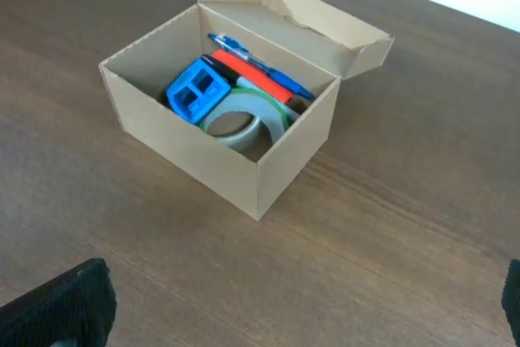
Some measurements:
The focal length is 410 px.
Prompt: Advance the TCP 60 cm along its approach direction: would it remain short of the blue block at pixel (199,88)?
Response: Nope

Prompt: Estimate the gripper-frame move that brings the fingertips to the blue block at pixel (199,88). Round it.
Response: 11 cm left, 6 cm down and 31 cm forward

